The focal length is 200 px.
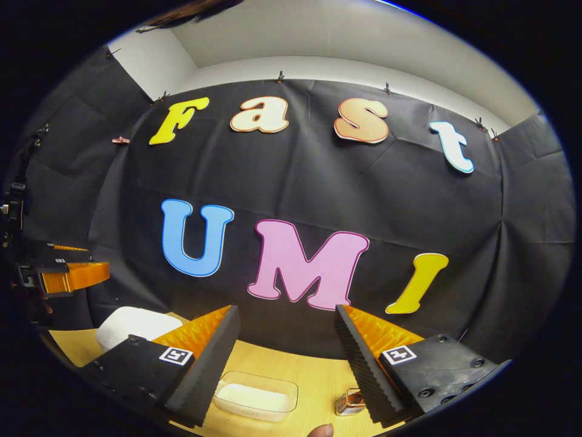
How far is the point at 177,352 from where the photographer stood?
0.189 ft

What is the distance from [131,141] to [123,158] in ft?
0.42

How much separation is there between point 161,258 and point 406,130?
3.792 feet

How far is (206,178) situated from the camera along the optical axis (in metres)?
0.67

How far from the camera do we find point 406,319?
1.900 ft

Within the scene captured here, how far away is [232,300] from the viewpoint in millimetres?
652

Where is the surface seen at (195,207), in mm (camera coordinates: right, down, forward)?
(-351, -49, 660)

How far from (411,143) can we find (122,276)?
1464 millimetres

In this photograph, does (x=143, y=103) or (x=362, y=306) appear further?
(x=143, y=103)

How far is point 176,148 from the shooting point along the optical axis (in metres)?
0.69

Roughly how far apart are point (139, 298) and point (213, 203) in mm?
745

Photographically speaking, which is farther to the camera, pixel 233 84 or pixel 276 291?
pixel 233 84

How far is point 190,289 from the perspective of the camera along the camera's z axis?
26.58 inches

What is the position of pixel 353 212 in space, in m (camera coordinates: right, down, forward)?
(0.196, -0.021, 0.594)

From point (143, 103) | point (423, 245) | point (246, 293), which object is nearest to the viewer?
point (423, 245)

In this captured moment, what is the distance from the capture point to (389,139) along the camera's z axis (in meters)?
0.61

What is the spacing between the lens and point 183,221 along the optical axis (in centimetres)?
65.0

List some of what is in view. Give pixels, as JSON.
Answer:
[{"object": "wire chopstick holder", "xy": [349, 402]}, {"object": "cooker", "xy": [133, 325]}]
